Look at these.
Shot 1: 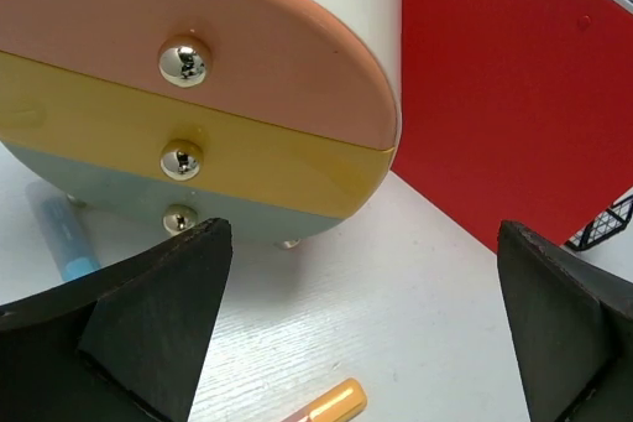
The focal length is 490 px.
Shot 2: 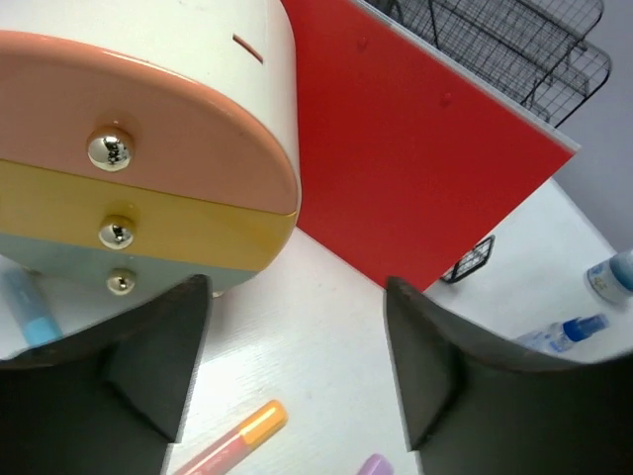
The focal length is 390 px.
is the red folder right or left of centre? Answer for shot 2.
right
